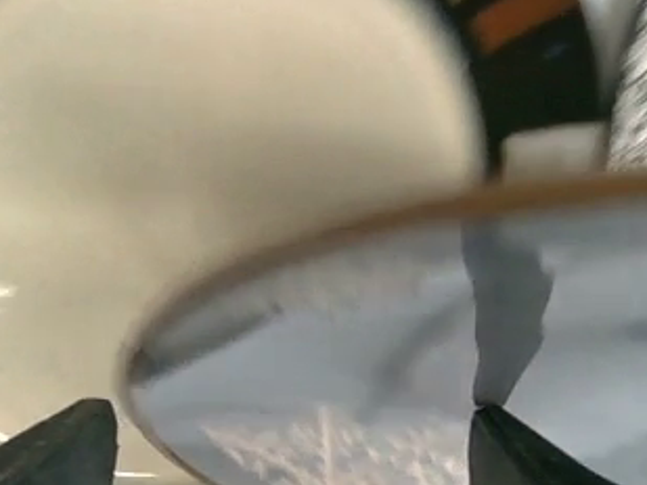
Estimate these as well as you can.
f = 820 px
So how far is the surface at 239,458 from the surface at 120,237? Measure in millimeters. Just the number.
72

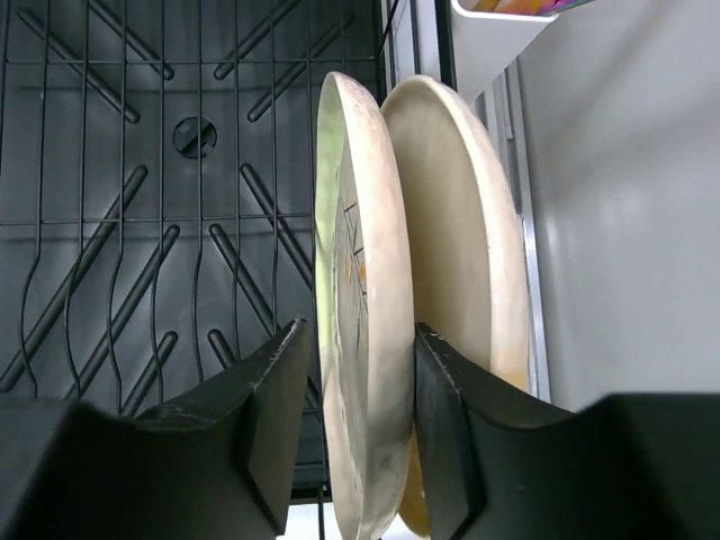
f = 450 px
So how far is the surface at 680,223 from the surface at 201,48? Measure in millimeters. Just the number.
361

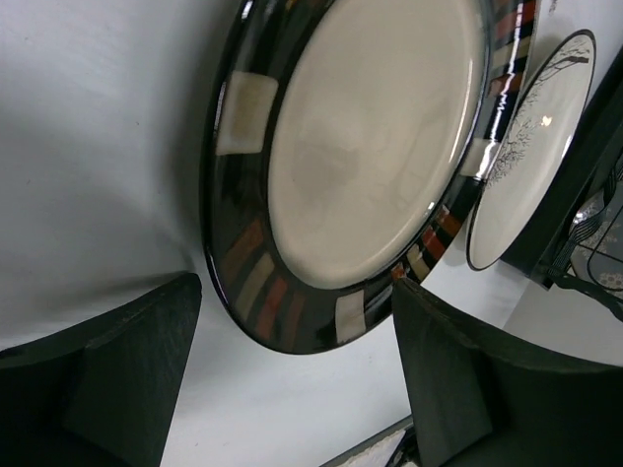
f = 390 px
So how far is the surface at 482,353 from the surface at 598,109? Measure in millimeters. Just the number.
544

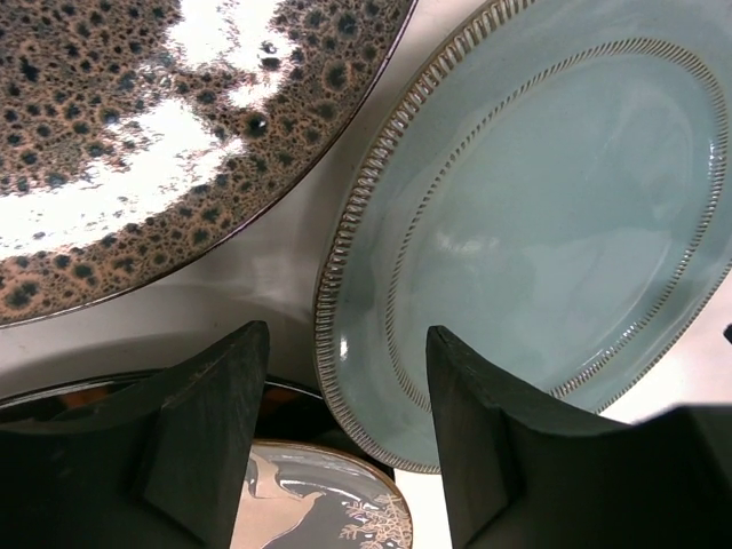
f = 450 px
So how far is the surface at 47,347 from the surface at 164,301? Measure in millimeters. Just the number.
38

